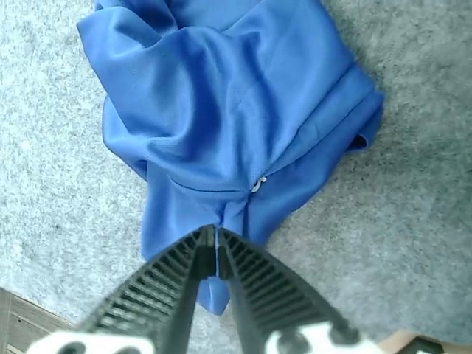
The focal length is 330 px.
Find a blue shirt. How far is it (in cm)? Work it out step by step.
Position in the image: (221, 110)
Edge pixels: (102, 132), (382, 96)
Apparent size = √((382 − 102)² + (132 − 96)²) = 282 px
Physical size ≈ 16.7 cm
Distance from the camera = focal length × physical size / apparent size = 330 × 16.7 / 282 = 19.5 cm
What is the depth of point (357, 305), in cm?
20.3
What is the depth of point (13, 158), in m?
0.31
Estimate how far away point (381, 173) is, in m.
0.20
